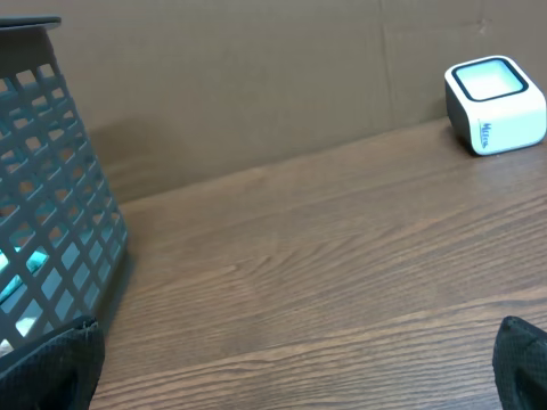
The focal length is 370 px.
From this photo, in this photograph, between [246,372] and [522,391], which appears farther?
[246,372]

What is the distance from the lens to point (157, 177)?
662 mm

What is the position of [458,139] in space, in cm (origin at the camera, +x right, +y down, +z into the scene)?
(26.3, -9.3, 51.0)

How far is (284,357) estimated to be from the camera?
0.955 feet

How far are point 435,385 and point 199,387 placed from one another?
17.4cm

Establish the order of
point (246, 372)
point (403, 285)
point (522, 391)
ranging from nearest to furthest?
point (522, 391)
point (246, 372)
point (403, 285)

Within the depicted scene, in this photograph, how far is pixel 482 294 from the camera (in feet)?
0.927

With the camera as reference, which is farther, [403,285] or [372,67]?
[372,67]

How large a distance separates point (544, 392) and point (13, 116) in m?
0.361

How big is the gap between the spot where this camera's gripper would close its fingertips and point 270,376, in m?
0.208

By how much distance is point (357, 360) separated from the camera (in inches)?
10.57

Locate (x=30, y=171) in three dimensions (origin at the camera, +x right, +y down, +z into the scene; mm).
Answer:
(-190, -26, 299)

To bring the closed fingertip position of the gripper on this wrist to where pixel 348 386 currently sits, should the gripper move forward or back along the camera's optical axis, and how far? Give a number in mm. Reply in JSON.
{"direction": "forward", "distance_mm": 159}

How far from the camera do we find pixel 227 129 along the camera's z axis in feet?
2.024

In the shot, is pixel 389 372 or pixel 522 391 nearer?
pixel 522 391

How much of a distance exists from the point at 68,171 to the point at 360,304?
11.57 inches

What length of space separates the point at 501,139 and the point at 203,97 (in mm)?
431

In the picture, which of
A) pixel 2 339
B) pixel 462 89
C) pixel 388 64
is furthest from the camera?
pixel 388 64

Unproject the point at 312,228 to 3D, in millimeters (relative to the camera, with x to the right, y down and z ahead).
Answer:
(46, 27, 432)

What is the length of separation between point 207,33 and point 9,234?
0.406 m

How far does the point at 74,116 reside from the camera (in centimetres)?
39.1

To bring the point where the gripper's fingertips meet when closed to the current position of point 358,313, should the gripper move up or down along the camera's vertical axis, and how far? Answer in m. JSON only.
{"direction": "down", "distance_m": 0.057}

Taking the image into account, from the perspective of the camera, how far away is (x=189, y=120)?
0.612 meters

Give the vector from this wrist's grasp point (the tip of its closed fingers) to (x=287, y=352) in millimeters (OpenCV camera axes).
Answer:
(8, 84, 199)

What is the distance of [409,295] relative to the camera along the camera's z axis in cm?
30.5

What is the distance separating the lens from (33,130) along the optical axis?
315 millimetres

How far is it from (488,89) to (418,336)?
344 mm
